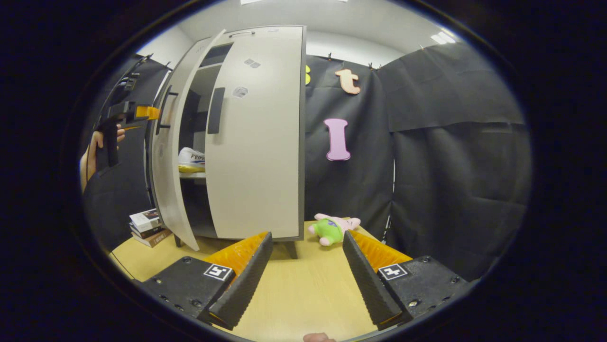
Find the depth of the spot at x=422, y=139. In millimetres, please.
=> Close to 691 millimetres.
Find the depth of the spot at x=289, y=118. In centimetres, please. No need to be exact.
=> Maybe 38 centimetres.
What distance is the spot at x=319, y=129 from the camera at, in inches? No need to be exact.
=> 35 inches.
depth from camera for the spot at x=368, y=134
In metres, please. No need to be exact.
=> 0.95 metres or so.
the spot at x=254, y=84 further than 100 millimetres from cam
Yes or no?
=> Yes.
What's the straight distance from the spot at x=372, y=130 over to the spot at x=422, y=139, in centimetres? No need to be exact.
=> approx 36 centimetres
